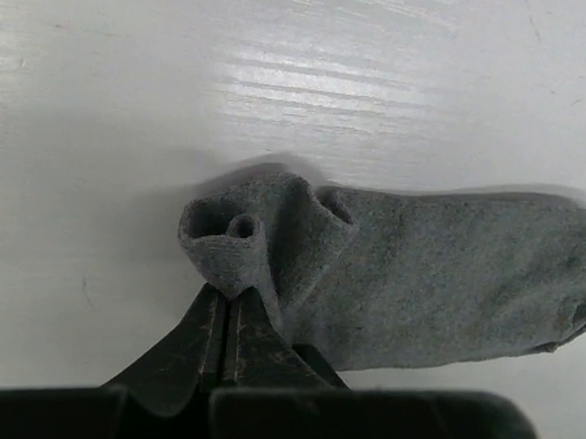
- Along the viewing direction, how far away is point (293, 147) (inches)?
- approximately 5.7 in
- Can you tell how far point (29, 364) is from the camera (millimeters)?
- approximately 166 mm
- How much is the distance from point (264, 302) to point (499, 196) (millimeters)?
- approximately 86 mm
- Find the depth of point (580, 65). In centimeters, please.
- approximately 15.3 cm
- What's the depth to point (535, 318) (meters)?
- approximately 0.211 m
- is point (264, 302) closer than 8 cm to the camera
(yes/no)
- no
